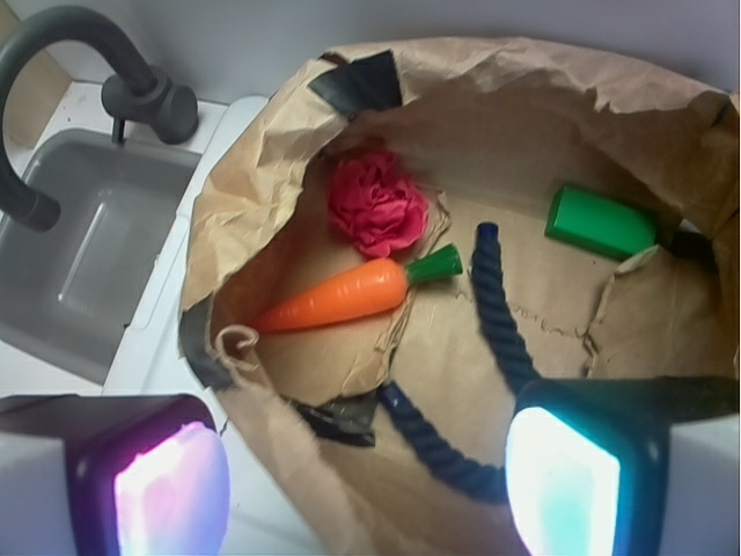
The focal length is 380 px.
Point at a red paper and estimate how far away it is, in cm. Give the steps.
Location: (376, 205)
Edges: (341, 159), (405, 248)
Apparent size = √((405 - 341)² + (248 - 159)²) = 110 px
True size ≈ 6.0 cm
Distance from the camera = focal length · true size / apparent size = 380 · 6.0 / 110 = 20.7 cm
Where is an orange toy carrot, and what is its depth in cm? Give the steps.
Location: (342, 295)
Edges: (254, 323), (460, 261)
Apparent size = √((460 - 254)² + (323 - 261)²) = 215 px
True size ≈ 12.3 cm
Distance from the camera = focal length · true size / apparent size = 380 · 12.3 / 215 = 21.7 cm
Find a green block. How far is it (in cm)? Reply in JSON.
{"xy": [602, 224], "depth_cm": 21.8}
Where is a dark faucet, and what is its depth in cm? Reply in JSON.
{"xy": [117, 45], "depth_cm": 22.5}
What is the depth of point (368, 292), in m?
0.208
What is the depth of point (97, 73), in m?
0.316
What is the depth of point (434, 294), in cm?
22.7
